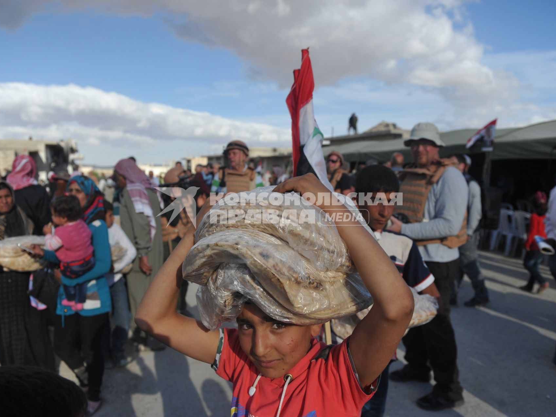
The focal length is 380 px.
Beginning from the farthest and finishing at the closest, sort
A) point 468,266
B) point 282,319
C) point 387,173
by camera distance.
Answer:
1. point 468,266
2. point 387,173
3. point 282,319

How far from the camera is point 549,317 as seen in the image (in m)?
5.45

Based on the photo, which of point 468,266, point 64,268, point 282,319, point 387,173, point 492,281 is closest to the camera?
point 282,319

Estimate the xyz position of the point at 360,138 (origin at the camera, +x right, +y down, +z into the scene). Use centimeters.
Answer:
(458, -391, 2091)

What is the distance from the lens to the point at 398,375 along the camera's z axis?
3938 mm

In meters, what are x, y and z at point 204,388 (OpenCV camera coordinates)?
(-0.74, 1.82, 3.81)

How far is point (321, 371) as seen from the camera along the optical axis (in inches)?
55.6

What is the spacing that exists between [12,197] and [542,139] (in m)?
10.2

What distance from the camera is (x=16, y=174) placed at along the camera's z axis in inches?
188

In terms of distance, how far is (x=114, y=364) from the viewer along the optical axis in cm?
427

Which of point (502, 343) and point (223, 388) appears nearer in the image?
point (223, 388)

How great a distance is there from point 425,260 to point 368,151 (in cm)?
1142

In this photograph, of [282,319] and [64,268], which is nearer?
[282,319]

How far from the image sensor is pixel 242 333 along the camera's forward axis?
1.40 meters

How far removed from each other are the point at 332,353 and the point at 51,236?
2.88 m

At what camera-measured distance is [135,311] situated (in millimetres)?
4708

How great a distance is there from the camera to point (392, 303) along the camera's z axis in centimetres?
111

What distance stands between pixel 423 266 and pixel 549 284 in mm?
6341

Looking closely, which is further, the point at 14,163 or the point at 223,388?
the point at 14,163

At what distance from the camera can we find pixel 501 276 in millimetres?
7578

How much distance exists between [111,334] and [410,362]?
3.64 m

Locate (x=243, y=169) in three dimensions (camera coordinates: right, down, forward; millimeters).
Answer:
(-557, -632, 6151)

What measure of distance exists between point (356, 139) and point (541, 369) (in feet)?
59.5
